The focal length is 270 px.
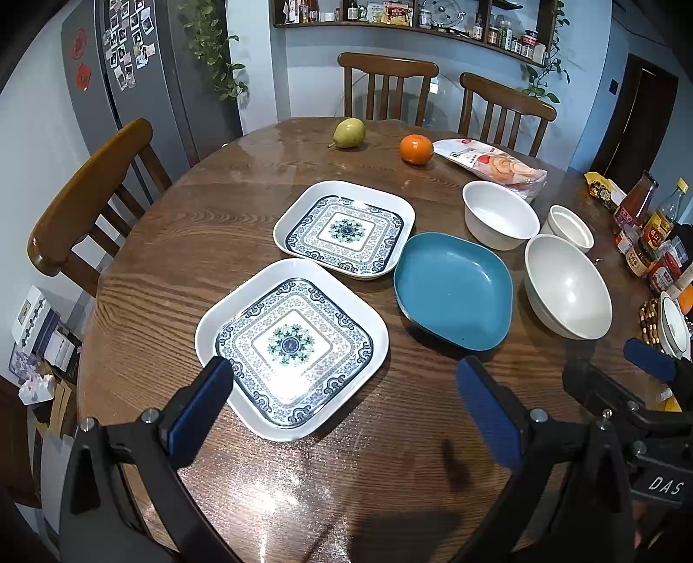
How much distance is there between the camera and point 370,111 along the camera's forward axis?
104.3 centimetres

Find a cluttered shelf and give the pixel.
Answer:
[412, 17]

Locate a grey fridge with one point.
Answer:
(129, 73)

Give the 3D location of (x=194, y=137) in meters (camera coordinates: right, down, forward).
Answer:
(-0.708, -0.673, 0.937)

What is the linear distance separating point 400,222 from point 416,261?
0.070m

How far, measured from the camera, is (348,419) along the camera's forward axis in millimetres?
197

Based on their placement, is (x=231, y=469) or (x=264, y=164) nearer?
(x=231, y=469)

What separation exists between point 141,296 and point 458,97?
4.983 ft

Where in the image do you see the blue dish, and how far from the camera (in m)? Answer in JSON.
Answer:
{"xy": [453, 290], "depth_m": 0.269}

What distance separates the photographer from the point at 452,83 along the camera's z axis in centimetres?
99.7

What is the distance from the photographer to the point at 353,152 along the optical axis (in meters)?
0.453

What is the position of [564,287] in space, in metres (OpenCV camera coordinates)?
(0.280, 0.005, 0.259)

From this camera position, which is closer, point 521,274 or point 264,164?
point 521,274

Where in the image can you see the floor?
(81, 312)

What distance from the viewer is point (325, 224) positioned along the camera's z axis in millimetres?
324

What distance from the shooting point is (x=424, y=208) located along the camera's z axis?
35.7 cm

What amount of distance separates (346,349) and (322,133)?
0.477m

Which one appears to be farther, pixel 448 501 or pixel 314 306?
pixel 314 306

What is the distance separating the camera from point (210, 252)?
0.301 meters

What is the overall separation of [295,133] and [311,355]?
0.500 meters

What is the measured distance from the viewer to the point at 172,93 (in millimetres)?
690
